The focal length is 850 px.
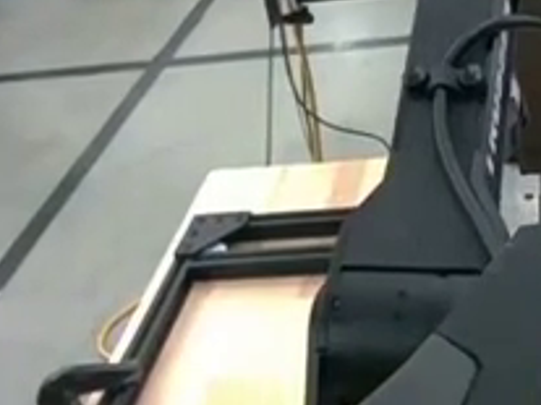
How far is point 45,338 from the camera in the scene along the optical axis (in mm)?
2132

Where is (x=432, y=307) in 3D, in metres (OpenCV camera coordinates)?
(0.052, 0.033, 0.271)

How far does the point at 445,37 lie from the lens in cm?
33.4

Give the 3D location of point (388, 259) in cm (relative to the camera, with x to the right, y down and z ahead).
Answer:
(3.9, 1.9, 28.4)

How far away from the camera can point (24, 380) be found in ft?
6.697

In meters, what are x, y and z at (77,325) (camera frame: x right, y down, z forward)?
(-0.420, 0.273, 2.136)

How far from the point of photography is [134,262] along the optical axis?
7.439 feet

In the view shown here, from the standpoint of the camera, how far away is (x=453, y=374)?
6.8 centimetres

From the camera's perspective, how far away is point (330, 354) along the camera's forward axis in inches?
11.16

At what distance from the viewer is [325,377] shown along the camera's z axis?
0.287 meters

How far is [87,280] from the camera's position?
2.261 m

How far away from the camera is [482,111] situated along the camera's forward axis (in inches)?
12.21
